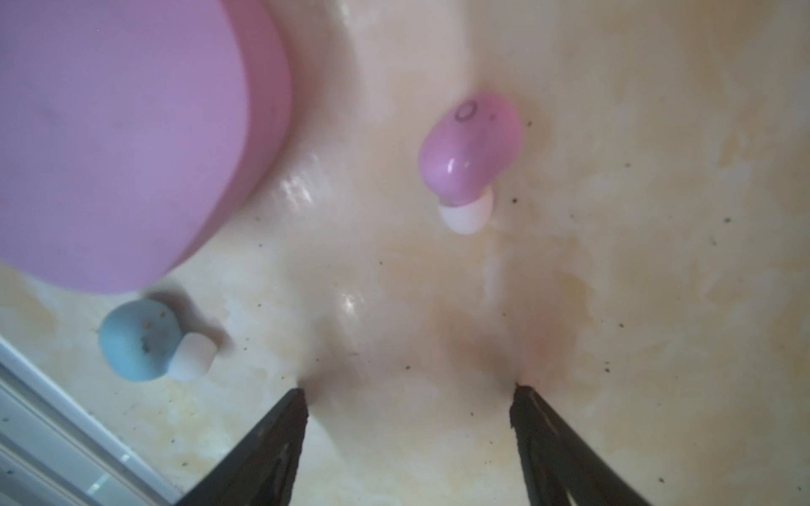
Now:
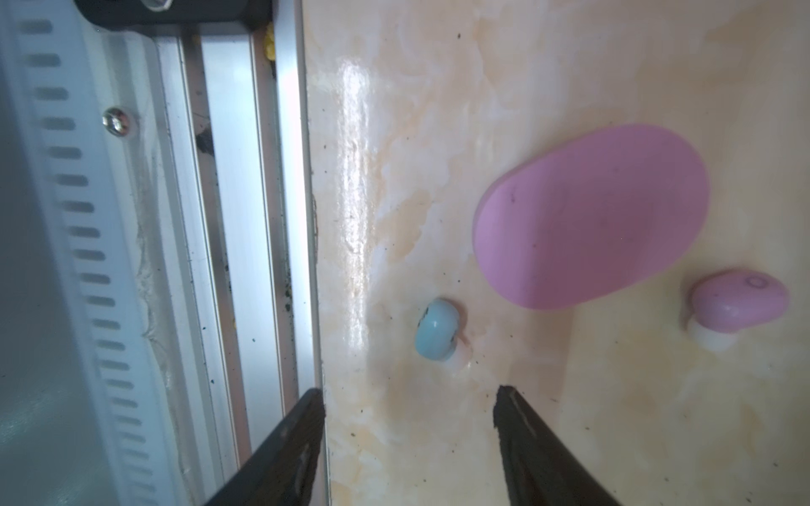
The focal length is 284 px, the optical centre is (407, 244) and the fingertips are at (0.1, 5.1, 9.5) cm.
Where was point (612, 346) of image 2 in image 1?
[379, 269]
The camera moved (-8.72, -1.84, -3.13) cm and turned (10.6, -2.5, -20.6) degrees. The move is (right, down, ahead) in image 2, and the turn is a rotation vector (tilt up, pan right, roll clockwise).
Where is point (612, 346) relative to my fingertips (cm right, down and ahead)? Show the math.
Match in image 1: (379, 269)
Lens distortion: small
Without the rotation = (379, 269) rotated by (-10.6, 2.5, 20.6) degrees = (374, 312)
Parallax in x = 374 − 612 = -238 px
Pixels from centre = 374 − 407 = -33 px
Depth = (focal length × move right − pixels from centre × move ahead) / parallax = (284 × (-8.72) − (-33) × (-3.13)) / (-238) = (-2476.48 − 103.29) / (-238) = -2579.77 / (-238) = 10.8 cm
Right of the camera ≈ 7.8 cm
Down from the camera ≈ 3.7 cm
From the fingertips = (right, down, depth) − fingertips = (7.8, 3.7, 10.8) − (0.1, 5.1, 9.5) = (7.7, -1.4, 1.3) cm
Between the fingers? no
